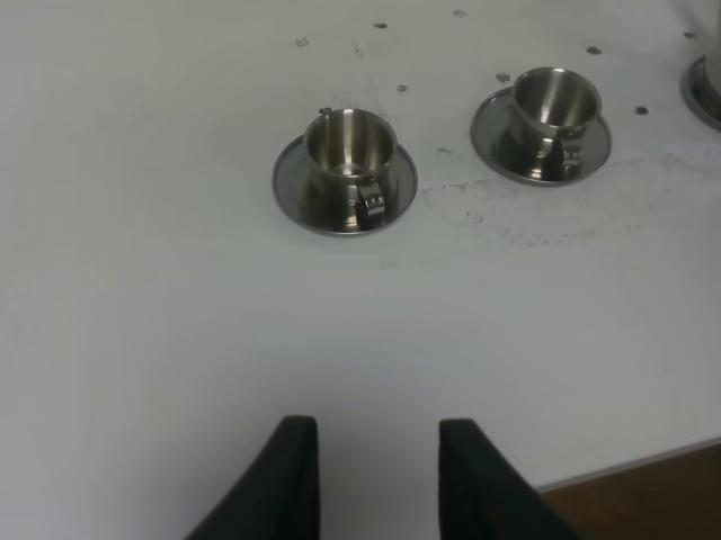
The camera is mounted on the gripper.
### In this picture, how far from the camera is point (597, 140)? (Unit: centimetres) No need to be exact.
49 centimetres.

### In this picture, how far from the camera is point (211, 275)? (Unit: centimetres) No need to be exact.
42 centimetres.

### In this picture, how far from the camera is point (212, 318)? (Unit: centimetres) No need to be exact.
40 centimetres.

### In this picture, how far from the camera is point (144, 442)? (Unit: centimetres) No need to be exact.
36 centimetres.

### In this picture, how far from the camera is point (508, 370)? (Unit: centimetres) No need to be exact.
39 centimetres.

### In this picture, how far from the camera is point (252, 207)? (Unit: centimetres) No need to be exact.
45 centimetres.

